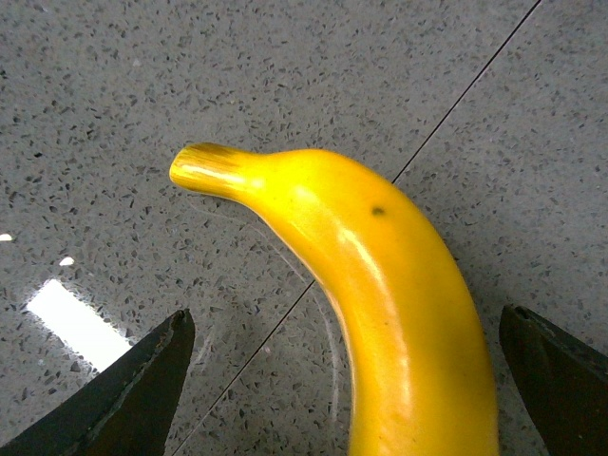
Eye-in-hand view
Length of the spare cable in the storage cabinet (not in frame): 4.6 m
Q: I'd like to know which is nearer the camera: the surface at (418, 199) or the banana located at (380, 286).
A: banana located at (380, 286)
Q: Calculate the distance from the surface at (140, 261) to the banana located at (380, 286). I need it in centimeters. Digits only.
A: 8.5
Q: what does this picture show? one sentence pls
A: A glossy yellow banana on a speckled grey surface, seen between two dark gripper fingers.
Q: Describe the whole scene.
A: A shiny yellow banana, probably a fake one, lies on a grey speckled surface with a thin seam running diagonally across it. Dark gripper fingers poke in at the lower left and right edges. Bright light reflects off the surface on the left.
Q: Is the surface at (297, 109) less than 10 cm from the camera?
A: No.
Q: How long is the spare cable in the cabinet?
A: 4.6 m
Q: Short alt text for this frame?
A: Yellow banana on speckled grey surface
